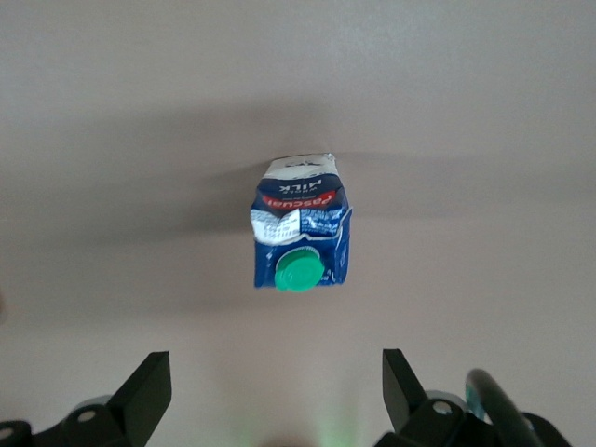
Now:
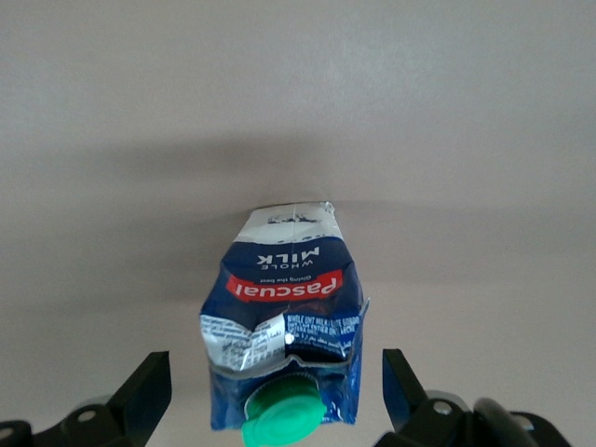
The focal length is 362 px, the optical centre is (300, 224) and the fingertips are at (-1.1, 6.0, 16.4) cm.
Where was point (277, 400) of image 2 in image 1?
[295, 259]
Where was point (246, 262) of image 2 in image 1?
[272, 189]
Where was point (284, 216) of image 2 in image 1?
[297, 162]
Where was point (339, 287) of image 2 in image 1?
[332, 199]
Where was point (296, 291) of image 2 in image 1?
[306, 203]
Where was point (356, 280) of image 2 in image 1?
[343, 195]
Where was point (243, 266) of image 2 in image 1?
[271, 191]
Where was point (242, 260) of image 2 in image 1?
[270, 188]
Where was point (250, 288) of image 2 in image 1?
[277, 202]
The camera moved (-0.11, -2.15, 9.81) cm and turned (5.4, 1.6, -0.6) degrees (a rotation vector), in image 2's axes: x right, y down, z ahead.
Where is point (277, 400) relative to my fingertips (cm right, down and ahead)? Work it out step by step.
In image 1: (295, 259)
Lens distortion: small
Without the rotation = (295, 259) rotated by (-5.4, -1.6, 0.6) degrees = (284, 294)
Parallax in y = 294 - 400 = -106 px
Pixels from centre = 294 - 224 = 70 px
Depth = (focal length * move down - pixels from centre * move ahead) / parallax = (362 * (-2.15) - 70 * 9.81) / (-106) = (-778.3 - 686.7) / (-106) = -1465 / (-106) = 13.8 cm
Right of the camera = (x - centre x) * depth / focal length = (277 - 300) * 13.8 / 362 = -0.9 cm
Down from the camera = (y - centre y) * depth / focal length = (400 - 224) * 13.8 / 362 = 6.7 cm
Offset = (right, down, depth) - fingertips = (-0.9, 6.7, 13.8) - (-1.1, 6.0, 16.4) = (0.2, 0.7, -2.6) cm
Between the fingers? maybe
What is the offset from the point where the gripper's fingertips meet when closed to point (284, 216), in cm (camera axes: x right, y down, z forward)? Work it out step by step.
In image 1: (297, 162)
Lens distortion: small
Without the rotation = (297, 162) rotated by (-5.4, -1.6, 0.6) degrees = (287, 197)
Parallax in y = 197 - 216 = -19 px
Pixels from centre = 197 - 224 = -27 px
Depth = (focal length * move down - pixels from centre * move ahead) / parallax = (362 * (-2.15) - (-27) * 9.81) / (-19) = (-778.3 - (-264.87)) / (-19) = -513.43 / (-19) = 27.0 cm
Right of the camera = (x - centre x) * depth / focal length = (284 - 300) * 27.0 / 362 = -1.2 cm
Down from the camera = (y - centre y) * depth / focal length = (216 - 224) * 27.0 / 362 = -0.6 cm
Offset = (right, down, depth) - fingertips = (-1.2, -0.6, 27.0) - (-1.1, 6.0, 16.4) = (-0.1, -6.6, 10.6) cm
Between the fingers? no
